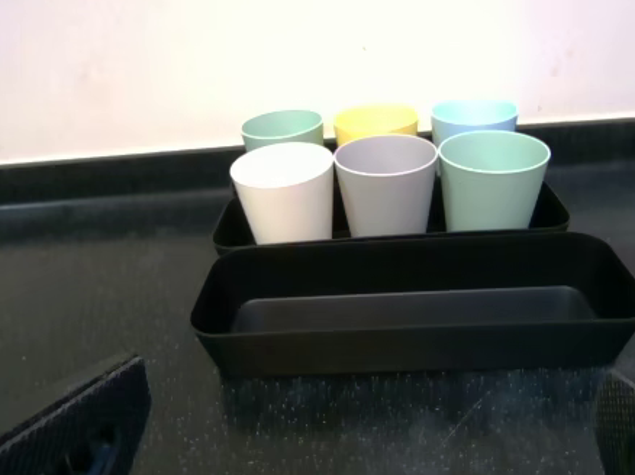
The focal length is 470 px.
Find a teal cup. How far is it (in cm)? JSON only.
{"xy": [493, 160], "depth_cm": 36.8}
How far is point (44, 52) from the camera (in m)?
0.485
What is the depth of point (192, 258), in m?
0.421
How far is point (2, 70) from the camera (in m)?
0.496
